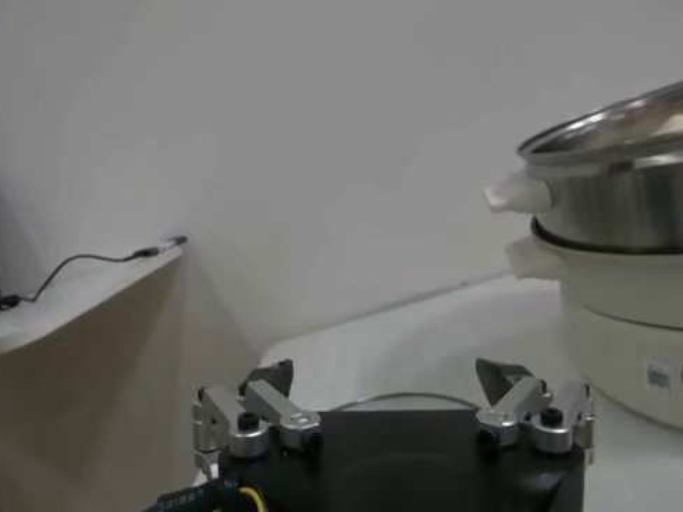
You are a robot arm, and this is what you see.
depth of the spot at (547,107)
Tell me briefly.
64.3 cm from the camera.
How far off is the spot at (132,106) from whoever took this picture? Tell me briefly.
About 70.9 cm from the camera.
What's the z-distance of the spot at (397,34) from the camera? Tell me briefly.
63.9 cm or so.
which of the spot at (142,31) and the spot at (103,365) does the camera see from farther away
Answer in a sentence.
It's the spot at (103,365).
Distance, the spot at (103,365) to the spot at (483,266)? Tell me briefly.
Roughly 69.5 cm.
